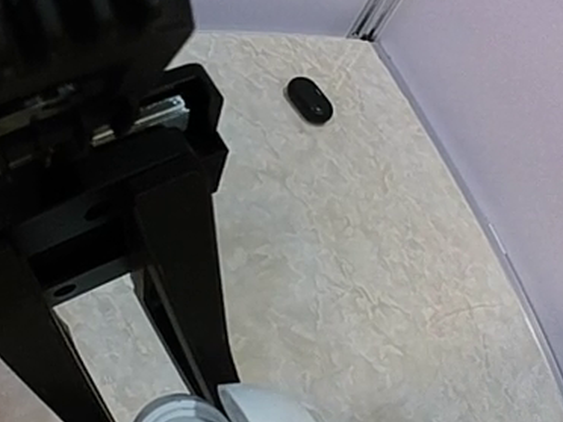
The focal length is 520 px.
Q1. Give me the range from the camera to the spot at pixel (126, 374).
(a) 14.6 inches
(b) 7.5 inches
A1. a

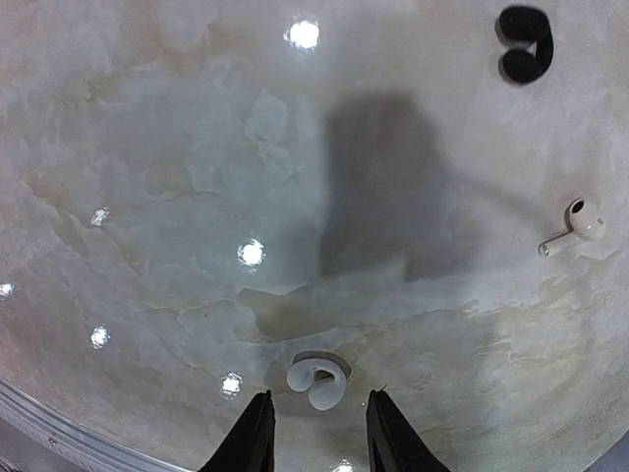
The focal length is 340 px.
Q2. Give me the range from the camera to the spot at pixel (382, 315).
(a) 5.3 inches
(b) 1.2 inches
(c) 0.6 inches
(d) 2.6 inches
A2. a

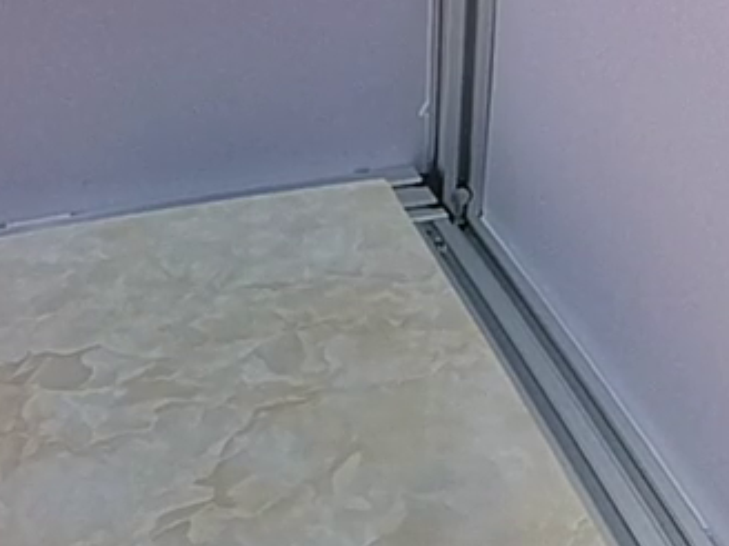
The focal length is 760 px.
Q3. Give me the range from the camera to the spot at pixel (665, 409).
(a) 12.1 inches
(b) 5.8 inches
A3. a

